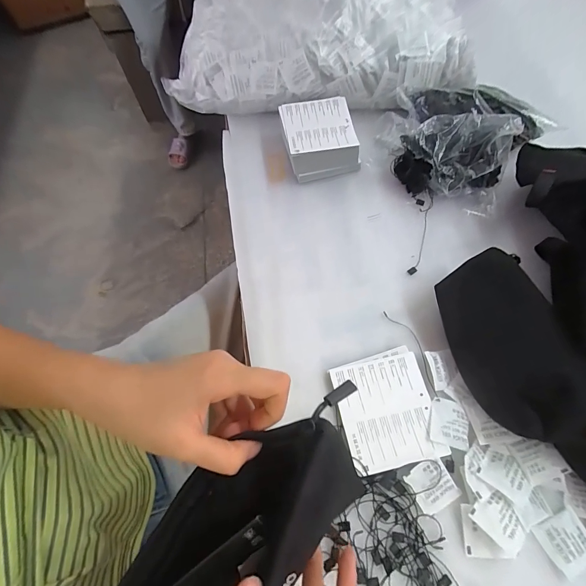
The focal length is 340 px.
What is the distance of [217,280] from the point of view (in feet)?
1.715

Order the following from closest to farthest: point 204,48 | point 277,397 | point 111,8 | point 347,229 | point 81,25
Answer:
1. point 277,397
2. point 347,229
3. point 204,48
4. point 111,8
5. point 81,25

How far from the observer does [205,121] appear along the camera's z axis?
5.070 ft

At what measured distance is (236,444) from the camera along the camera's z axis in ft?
0.710

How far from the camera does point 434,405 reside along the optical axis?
0.336 metres

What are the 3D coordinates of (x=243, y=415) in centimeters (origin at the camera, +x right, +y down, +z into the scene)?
(-3.6, 8.8, 24.8)

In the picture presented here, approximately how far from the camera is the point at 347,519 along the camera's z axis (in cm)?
30.1

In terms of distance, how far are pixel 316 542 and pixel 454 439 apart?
0.167 metres

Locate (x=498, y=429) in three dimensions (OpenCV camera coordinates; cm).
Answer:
(19.3, 12.8, 32.1)

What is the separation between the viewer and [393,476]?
314mm

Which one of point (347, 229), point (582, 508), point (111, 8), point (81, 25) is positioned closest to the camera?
point (582, 508)

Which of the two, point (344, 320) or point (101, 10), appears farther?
point (101, 10)

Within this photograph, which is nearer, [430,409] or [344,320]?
[430,409]

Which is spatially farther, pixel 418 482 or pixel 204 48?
pixel 204 48

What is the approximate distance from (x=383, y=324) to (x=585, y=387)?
0.582 feet

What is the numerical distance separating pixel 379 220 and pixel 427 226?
0.199 feet

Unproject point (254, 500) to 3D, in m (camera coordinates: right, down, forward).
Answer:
(-0.025, 0.138, 0.228)

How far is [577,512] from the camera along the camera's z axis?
0.973ft

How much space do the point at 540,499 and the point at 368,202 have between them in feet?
1.177

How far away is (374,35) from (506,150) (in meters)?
0.248

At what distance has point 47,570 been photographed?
0.245 metres

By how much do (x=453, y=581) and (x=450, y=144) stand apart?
437mm

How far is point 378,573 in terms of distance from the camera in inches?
11.16
